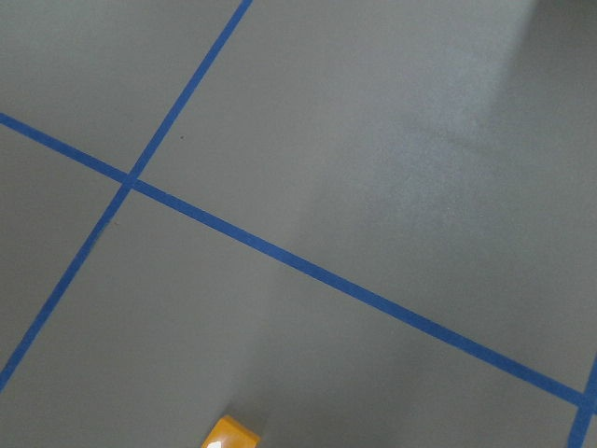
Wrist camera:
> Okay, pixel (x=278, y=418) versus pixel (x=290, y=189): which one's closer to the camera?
pixel (x=278, y=418)
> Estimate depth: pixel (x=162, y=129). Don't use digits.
thirty-nine centimetres
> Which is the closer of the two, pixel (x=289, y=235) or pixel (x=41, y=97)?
pixel (x=289, y=235)
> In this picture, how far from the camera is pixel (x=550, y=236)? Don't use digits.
thirty-four centimetres
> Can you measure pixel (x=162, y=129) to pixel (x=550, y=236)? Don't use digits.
thirty-four centimetres
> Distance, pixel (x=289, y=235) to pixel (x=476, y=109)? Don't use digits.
twenty centimetres
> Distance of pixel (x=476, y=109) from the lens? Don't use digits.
thirty-seven centimetres
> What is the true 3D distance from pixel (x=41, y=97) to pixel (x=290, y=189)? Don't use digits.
twenty-six centimetres
